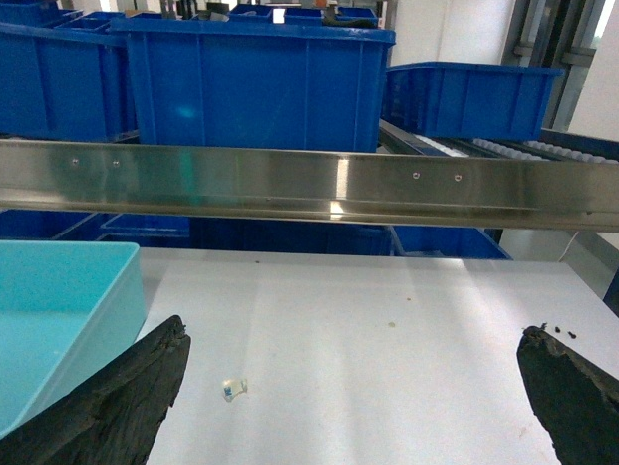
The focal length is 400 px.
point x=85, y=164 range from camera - 54.8 centimetres
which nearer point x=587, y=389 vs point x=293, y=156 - Point x=587, y=389
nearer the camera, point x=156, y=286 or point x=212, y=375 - Point x=212, y=375
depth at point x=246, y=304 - 52.3 centimetres
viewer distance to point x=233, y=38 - 50.4 centimetres
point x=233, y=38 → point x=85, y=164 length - 26.2 centimetres
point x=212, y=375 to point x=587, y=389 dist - 39.5 centimetres
